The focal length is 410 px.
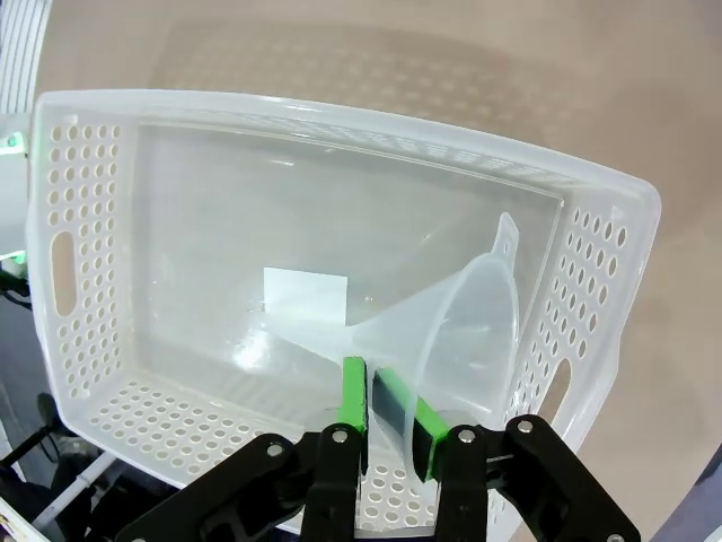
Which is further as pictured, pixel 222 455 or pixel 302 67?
pixel 222 455

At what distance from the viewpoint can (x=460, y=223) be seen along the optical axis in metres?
0.205

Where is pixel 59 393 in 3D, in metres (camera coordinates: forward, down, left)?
(0.208, 0.075, 0.199)

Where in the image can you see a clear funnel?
(474,329)

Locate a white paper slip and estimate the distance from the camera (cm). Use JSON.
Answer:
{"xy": [301, 295], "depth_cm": 23.4}

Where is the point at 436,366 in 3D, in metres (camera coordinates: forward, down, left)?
(0.215, 0.047, -0.039)

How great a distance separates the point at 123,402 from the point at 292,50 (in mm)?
258

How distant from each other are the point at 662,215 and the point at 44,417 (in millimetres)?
2567

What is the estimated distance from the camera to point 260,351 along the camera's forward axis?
9.86 inches

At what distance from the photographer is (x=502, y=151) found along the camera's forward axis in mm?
126

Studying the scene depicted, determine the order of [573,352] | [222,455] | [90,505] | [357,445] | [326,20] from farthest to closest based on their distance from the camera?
[90,505]
[222,455]
[326,20]
[573,352]
[357,445]

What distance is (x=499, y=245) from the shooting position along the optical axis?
0.204 metres

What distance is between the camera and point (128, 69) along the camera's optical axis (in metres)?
0.213

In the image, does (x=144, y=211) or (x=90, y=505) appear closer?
(x=144, y=211)

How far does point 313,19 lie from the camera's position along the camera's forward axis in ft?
0.616

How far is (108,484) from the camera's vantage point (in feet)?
5.559

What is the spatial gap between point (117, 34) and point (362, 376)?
0.886ft

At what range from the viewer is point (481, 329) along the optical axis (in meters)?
0.208

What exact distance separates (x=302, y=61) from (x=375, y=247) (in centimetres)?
10.9
